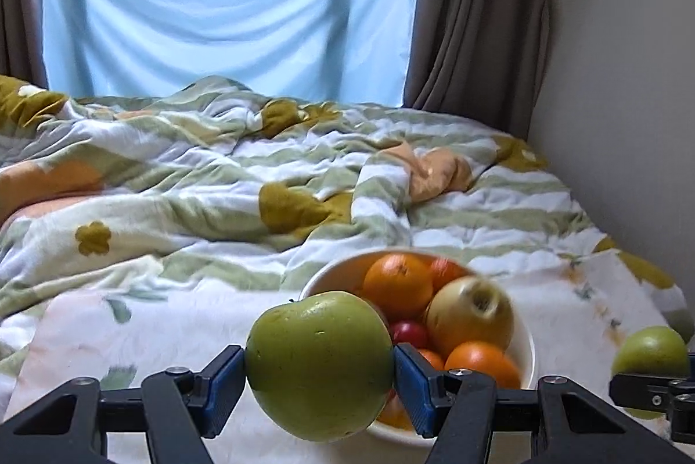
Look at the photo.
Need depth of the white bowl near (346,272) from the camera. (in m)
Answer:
0.38 m.
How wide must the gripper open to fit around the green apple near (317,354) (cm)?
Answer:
5 cm.
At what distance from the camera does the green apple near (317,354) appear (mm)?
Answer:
128 mm.
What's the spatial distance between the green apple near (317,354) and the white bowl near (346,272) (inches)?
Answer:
10 in.
